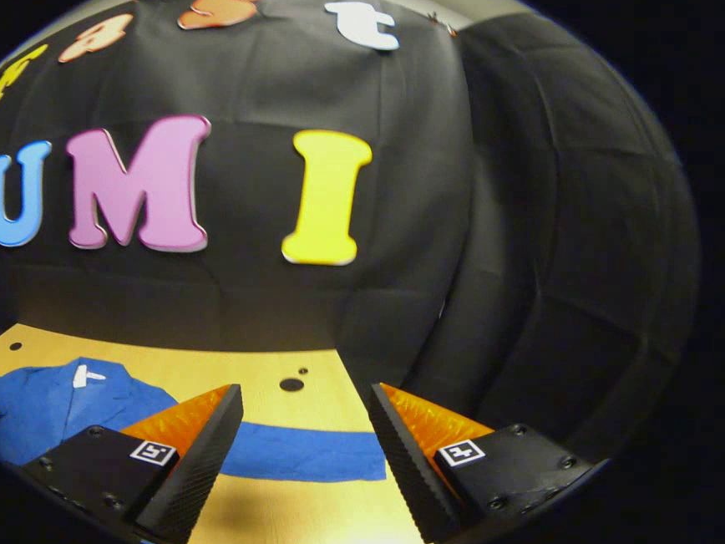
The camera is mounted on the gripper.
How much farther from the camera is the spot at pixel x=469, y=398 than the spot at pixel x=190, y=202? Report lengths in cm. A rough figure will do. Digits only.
24
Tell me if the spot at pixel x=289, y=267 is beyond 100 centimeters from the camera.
no
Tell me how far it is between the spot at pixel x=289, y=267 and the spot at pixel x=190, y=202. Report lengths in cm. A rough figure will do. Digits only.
26
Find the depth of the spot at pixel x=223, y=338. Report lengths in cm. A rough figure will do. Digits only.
58
